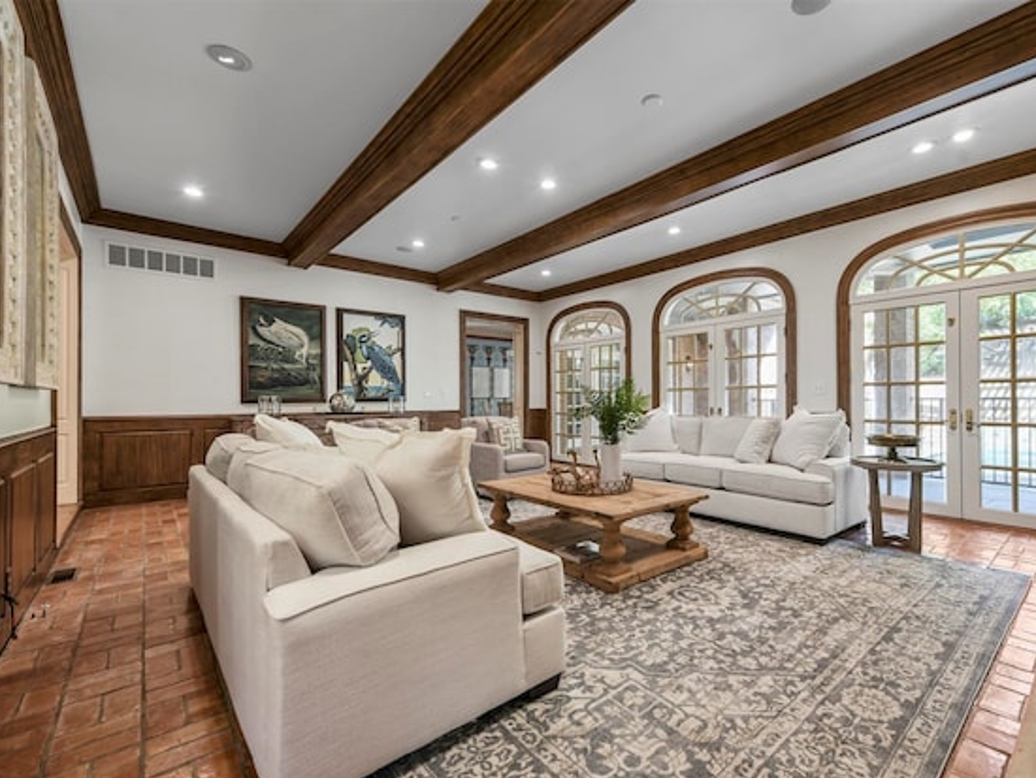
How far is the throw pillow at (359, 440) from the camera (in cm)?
199.1
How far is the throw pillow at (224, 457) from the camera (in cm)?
235.2
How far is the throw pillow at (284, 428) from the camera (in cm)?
243.9
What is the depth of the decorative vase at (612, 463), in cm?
346.3
